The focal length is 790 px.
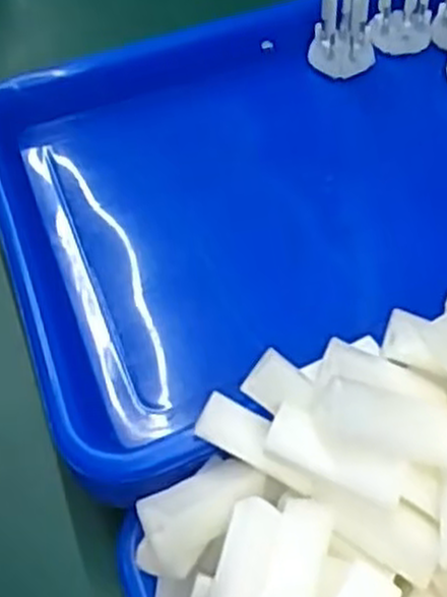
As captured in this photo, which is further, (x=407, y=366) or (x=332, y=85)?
(x=332, y=85)

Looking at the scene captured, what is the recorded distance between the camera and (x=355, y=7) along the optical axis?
440 millimetres

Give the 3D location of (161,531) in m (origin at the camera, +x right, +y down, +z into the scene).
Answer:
(-0.020, 0.073, 0.267)

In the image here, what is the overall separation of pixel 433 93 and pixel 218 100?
12.8cm

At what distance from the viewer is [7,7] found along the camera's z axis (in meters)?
0.615

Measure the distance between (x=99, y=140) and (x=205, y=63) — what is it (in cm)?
7.9

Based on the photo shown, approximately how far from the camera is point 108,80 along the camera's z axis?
449 millimetres

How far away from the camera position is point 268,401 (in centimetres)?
28.2

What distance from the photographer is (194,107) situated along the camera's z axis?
1.532ft

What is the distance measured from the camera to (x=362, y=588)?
0.256m

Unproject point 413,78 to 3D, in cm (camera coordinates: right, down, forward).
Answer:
(11.4, -13.1, 46.0)

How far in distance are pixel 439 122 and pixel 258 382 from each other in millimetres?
249

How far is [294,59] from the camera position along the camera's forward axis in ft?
1.539

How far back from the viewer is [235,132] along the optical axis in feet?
1.564

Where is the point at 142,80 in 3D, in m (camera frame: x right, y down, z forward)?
(-0.048, -0.129, 0.455)

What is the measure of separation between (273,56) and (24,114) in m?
0.153

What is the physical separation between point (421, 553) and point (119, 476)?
107 millimetres

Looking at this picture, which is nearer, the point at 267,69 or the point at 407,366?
the point at 407,366

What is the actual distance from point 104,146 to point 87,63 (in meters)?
0.050

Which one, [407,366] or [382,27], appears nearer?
[407,366]

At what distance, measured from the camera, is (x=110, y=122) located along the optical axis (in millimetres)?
459
